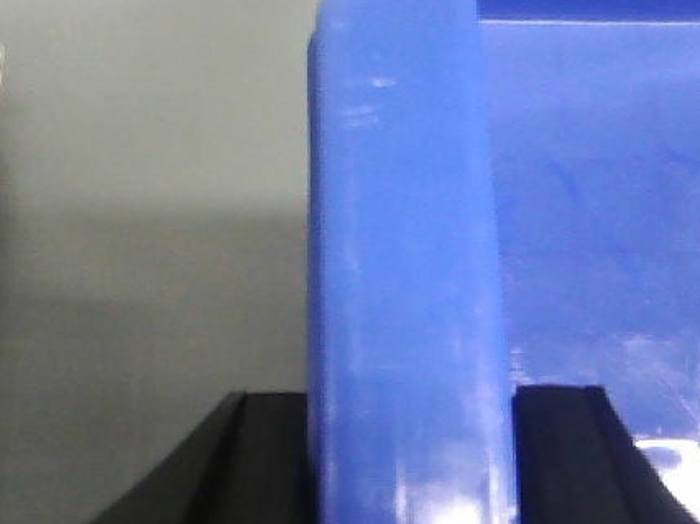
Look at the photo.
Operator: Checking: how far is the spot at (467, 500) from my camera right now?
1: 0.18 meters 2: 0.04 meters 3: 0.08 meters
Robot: 3
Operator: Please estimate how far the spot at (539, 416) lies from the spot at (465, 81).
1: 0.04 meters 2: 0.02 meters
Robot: 1
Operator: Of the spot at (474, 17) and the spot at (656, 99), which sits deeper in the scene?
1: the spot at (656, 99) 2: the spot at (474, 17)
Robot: 1
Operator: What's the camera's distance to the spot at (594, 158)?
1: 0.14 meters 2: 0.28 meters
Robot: 2
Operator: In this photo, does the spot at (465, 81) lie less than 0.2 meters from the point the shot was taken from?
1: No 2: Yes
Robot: 2
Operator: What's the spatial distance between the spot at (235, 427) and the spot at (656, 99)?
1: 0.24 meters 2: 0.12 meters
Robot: 1
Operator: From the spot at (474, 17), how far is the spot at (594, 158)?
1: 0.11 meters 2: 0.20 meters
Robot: 2
